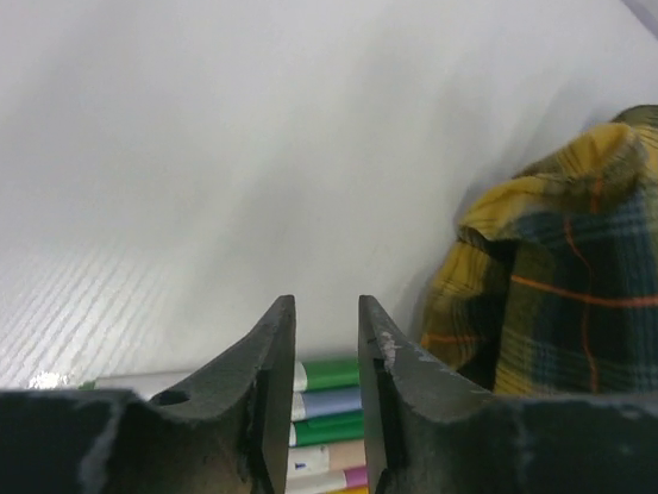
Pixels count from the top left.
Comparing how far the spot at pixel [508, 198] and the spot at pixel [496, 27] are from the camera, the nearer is the spot at pixel [508, 198].
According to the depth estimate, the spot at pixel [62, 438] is 3 cm from the camera.
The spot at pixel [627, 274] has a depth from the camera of 15 cm.
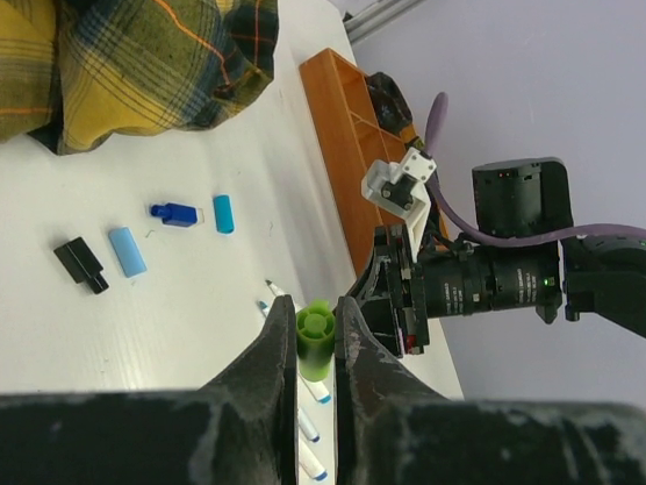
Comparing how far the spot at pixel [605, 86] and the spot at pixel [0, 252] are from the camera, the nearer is the spot at pixel [0, 252].
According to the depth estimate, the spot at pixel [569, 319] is 34 cm from the camera.
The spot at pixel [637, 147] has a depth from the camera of 63 cm.
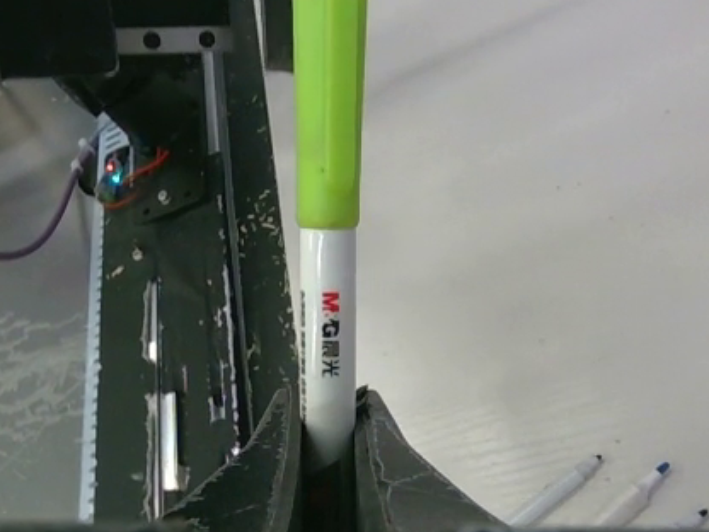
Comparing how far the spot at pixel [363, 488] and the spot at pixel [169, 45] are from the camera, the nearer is the spot at pixel [363, 488].
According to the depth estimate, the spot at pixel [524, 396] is 37 cm from the camera.
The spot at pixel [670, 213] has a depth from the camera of 39 cm.
